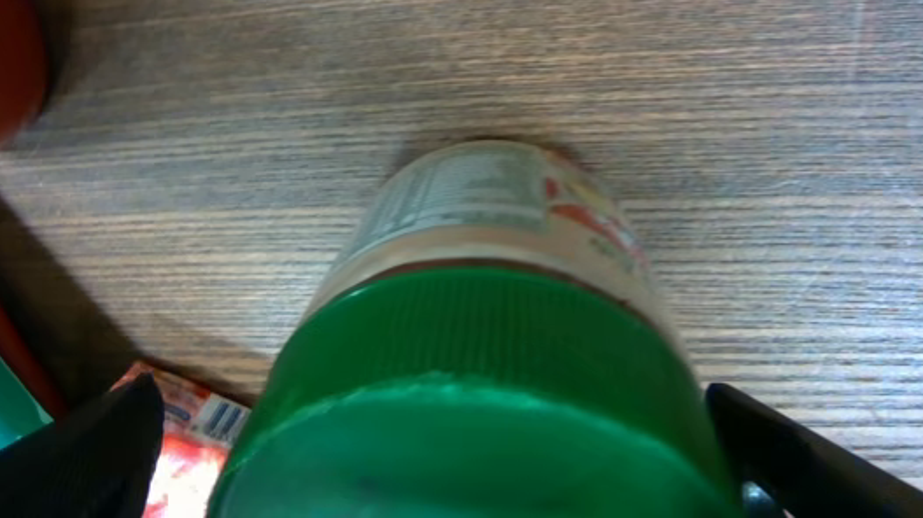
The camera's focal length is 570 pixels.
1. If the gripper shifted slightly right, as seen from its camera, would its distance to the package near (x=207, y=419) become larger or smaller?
Larger.
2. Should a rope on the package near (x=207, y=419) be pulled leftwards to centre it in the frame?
No.
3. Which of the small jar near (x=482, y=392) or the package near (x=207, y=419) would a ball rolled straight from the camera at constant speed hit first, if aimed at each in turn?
The small jar.
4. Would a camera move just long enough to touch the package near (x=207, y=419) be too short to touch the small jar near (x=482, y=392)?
No.
